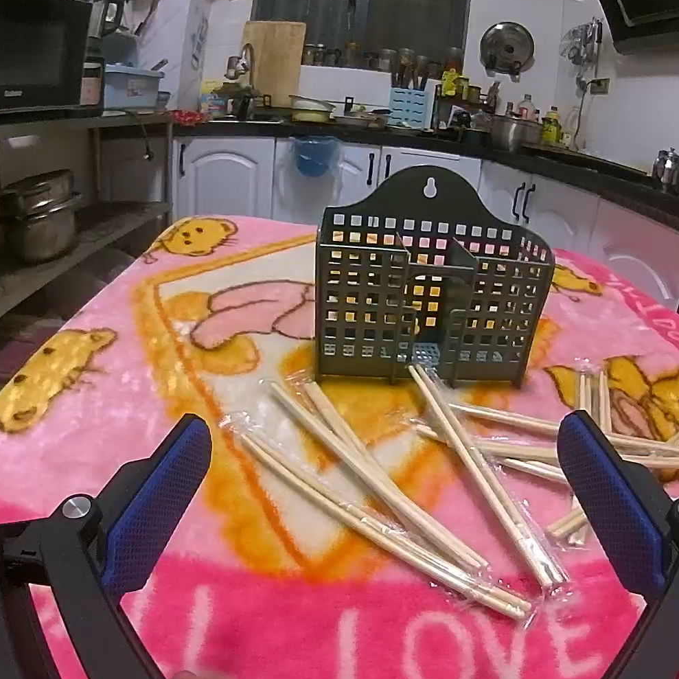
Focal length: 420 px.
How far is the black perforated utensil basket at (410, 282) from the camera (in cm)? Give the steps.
True size ~ 17.6 cm
Opposite edges: (315, 269), (551, 279)
Apparent size = sqrt((551 - 315)**2 + (279 - 269)**2) = 236 px
Distance = focal length * true size / apparent size = 420 * 17.6 / 236 = 31.3 cm
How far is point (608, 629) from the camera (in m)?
0.138
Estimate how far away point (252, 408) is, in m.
0.282
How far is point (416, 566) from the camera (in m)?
0.177
